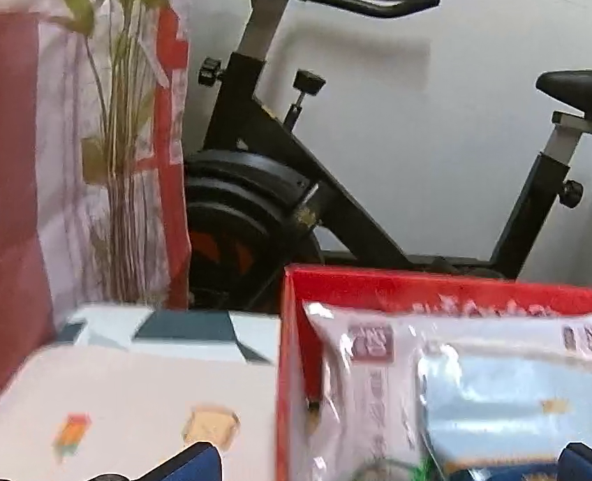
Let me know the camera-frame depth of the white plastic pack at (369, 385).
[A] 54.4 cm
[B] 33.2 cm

[B]

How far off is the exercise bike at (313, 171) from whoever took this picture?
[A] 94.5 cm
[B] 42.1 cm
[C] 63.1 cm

[A]

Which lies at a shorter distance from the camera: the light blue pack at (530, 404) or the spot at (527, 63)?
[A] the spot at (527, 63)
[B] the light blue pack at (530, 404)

[B]

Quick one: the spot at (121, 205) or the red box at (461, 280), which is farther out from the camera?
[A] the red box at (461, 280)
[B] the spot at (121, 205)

[B]

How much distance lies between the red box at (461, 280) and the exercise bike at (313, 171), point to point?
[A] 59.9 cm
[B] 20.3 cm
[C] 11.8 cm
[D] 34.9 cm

[A]

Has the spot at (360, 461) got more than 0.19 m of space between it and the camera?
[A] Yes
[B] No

[A]

